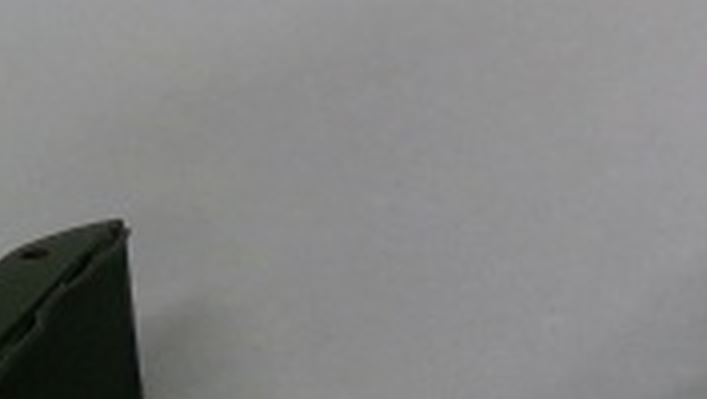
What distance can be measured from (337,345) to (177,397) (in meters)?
0.020

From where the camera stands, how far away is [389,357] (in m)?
0.104

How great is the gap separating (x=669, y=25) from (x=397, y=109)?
0.138 feet

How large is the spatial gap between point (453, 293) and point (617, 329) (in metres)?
0.020

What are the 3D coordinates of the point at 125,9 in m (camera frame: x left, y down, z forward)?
(0.033, -0.028, 0.132)

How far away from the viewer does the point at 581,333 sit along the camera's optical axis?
103mm

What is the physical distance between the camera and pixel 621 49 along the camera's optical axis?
0.402 feet

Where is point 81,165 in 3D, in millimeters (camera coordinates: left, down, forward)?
(36, -4, 120)

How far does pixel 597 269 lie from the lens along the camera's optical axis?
0.107 m

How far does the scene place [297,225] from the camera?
0.113m

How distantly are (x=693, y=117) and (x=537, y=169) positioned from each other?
23 mm

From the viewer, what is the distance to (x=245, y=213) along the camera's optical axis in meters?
0.114

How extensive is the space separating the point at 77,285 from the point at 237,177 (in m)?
0.041

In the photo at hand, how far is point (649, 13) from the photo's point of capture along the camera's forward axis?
125 mm

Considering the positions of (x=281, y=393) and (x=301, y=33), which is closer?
(x=281, y=393)

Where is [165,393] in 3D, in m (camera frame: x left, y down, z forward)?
(0.022, 0.023, 0.104)

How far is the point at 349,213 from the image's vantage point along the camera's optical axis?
0.113 metres

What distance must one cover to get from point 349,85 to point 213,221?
27 millimetres

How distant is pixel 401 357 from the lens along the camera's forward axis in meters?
0.104

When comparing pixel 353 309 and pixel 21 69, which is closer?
pixel 353 309

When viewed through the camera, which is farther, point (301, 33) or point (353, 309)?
point (301, 33)
